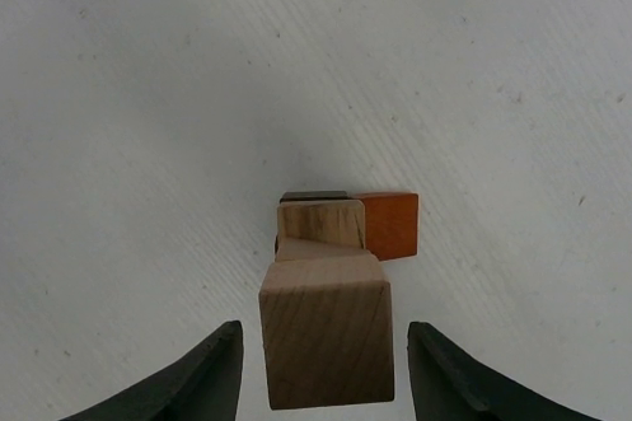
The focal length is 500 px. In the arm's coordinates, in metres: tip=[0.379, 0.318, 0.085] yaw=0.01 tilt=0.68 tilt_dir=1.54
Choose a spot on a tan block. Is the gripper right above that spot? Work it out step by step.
Tan block: at (324, 305)
Going straight down, the gripper lands at: (328, 319)
Offset right in the picture ≈ -0.001 m
Offset up in the picture ≈ 0.015 m
Picture right, in the arm's axes = (cos(yaw), sin(yaw)) = (cos(0.01), sin(0.01)) = (1.000, 0.010)
Picture up, in the arm's axes = (-sin(yaw), cos(yaw)) = (-0.010, 1.000)
Move = offset right × picture right + offset up × picture up = -0.001 × (1.000, 0.010) + 0.015 × (-0.010, 1.000) = (-0.001, 0.015) m
Goal = tip + move = (0.379, 0.318) + (-0.001, 0.015) = (0.378, 0.333) m
Length of the move = √((-0.001)² + 0.015²) = 0.015 m
Lined up (within 0.02 m)? 0.015 < 0.02, so yes
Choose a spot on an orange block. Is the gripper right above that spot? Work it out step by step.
Orange block: at (392, 213)
Going straight down, the gripper lands at: (328, 319)
Offset right in the picture ≈ 0.030 m
Offset up in the picture ≈ 0.024 m
Picture right, in the arm's axes = (cos(yaw), sin(yaw)) = (cos(0.01), sin(0.01)) = (1.000, 0.010)
Picture up, in the arm's axes = (-sin(yaw), cos(yaw)) = (-0.010, 1.000)
Move = offset right × picture right + offset up × picture up = 0.030 × (1.000, 0.010) + 0.024 × (-0.010, 1.000) = (0.030, 0.024) m
Goal = tip + move = (0.379, 0.318) + (0.030, 0.024) = (0.409, 0.342) m
Length of the move = √(0.030² + 0.024²) = 0.038 m
Lined up (within 0.02 m)? 0.038 ≥ 0.02, so no
